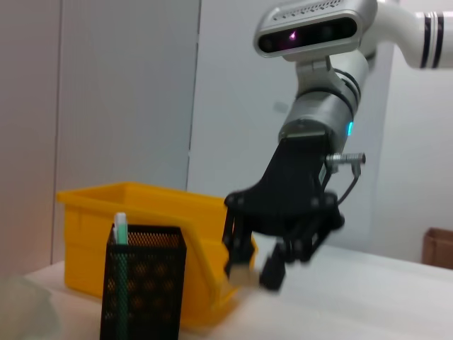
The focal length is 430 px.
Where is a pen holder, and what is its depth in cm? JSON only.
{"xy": [144, 275], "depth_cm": 39.0}
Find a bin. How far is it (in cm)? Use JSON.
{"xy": [92, 208], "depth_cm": 49.7}
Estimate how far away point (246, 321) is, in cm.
49.8
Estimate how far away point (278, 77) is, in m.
0.89
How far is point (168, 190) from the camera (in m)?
0.60
